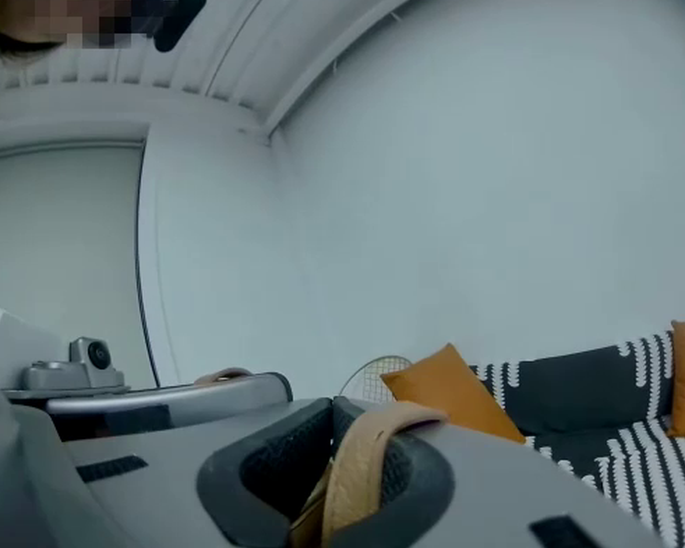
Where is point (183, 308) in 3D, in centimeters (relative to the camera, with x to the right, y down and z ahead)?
(-85.5, 17.7, 95.3)

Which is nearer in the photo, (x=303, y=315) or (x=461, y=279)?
(x=461, y=279)

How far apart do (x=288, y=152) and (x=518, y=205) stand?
5.673ft

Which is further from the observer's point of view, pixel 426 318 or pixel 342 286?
pixel 342 286

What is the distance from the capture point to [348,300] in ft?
4.351

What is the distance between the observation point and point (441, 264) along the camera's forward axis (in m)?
0.982

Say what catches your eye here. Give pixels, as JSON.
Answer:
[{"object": "sofa", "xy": [664, 423]}]

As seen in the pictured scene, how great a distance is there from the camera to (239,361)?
106.7 cm

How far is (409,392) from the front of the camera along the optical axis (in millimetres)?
701

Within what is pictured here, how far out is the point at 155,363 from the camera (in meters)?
0.773

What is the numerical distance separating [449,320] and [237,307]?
116.9 cm

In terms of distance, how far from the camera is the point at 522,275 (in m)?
0.749

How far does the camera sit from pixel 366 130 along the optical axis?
1.228 metres

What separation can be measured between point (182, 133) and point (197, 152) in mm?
221

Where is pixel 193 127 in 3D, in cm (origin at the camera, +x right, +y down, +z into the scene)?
(-113.2, -116.2, 124.8)

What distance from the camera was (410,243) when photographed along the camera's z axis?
1.080 m

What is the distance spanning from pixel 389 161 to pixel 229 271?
1.157 metres

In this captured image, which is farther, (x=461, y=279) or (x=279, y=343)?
(x=279, y=343)
